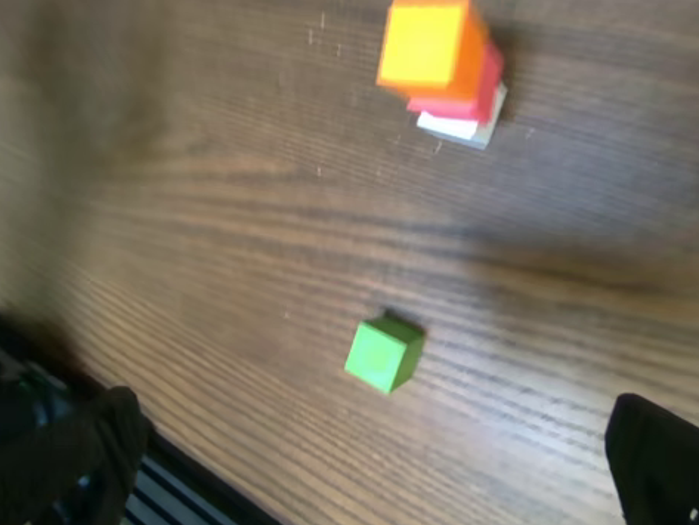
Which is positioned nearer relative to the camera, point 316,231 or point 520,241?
point 520,241

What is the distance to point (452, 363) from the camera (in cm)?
23.3

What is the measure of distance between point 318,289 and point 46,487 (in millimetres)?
202

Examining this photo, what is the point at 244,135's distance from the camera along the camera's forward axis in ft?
0.96

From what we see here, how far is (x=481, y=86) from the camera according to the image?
0.585ft

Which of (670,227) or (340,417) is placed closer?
(670,227)

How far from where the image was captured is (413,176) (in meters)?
0.24

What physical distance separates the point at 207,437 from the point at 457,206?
22.1 centimetres

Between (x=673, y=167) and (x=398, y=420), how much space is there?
0.17 m

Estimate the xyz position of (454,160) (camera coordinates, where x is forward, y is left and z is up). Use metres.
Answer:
(0.229, -0.050, 0.048)

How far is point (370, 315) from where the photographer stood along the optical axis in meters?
0.26

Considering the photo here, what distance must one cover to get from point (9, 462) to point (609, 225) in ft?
0.67

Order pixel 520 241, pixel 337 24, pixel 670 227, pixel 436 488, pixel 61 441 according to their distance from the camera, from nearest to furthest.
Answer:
pixel 61 441
pixel 670 227
pixel 520 241
pixel 436 488
pixel 337 24

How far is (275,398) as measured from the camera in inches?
11.38

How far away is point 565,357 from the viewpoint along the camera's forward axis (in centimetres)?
20.7

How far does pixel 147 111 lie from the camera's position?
1.104 ft

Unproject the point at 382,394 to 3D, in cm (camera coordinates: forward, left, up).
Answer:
(25.3, -1.7, -6.9)

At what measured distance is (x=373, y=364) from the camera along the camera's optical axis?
0.736ft

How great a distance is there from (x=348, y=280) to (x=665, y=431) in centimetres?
19.1

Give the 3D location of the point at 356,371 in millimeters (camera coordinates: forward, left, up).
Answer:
(228, -4, -52)

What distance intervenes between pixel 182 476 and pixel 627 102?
331 mm

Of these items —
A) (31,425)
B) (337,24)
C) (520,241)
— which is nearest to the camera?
(520,241)

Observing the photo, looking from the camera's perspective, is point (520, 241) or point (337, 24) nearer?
point (520, 241)
